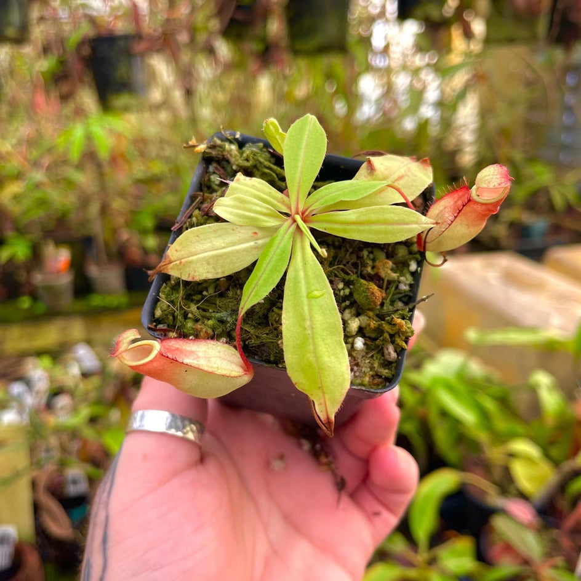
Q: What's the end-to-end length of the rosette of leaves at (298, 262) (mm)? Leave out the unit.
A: 114
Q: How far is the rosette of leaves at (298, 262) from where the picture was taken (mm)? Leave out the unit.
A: 201
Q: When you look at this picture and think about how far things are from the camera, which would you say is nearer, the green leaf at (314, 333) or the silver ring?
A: green leaf
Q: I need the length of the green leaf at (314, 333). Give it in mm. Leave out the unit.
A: 54
